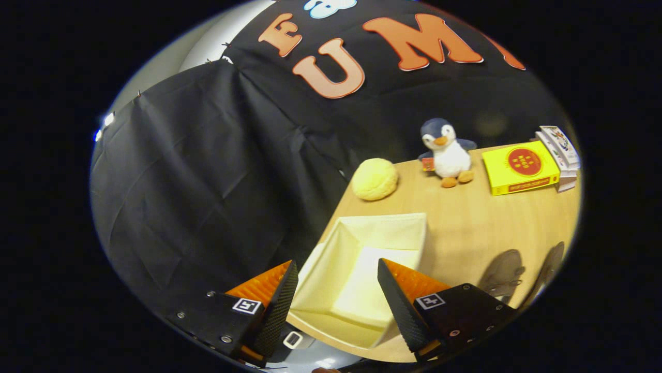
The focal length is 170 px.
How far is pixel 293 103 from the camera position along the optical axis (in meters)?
0.790

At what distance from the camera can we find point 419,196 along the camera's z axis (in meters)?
0.497

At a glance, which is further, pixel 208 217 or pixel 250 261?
pixel 250 261

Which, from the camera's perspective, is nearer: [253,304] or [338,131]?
[253,304]

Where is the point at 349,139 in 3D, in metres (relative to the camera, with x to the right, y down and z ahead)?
(0.076, -0.347, 0.896)

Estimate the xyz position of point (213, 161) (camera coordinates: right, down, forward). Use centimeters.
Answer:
(-58.1, -17.2, 63.8)

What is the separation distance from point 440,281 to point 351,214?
0.408m

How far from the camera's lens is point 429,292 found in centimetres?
7.7

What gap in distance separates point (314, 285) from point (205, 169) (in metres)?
0.728

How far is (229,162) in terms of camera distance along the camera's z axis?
0.688 meters

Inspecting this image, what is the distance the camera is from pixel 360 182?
554 millimetres

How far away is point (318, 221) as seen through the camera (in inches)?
39.86

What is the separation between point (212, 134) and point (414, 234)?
0.958 metres

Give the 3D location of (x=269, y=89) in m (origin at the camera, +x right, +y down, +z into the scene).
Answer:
(-0.383, -0.685, 0.749)

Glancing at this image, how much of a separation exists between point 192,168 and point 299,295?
75.4cm

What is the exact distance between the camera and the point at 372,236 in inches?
14.16

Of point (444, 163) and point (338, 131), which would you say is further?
point (338, 131)

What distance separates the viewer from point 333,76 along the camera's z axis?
581 mm

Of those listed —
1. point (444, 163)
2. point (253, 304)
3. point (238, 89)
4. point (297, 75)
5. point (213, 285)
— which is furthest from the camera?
point (238, 89)

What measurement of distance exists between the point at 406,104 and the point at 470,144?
0.343 m

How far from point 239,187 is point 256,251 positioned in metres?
0.356

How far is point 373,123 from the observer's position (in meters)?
0.726

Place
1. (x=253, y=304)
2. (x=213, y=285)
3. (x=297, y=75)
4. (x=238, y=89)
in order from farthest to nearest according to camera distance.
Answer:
1. (x=238, y=89)
2. (x=297, y=75)
3. (x=213, y=285)
4. (x=253, y=304)
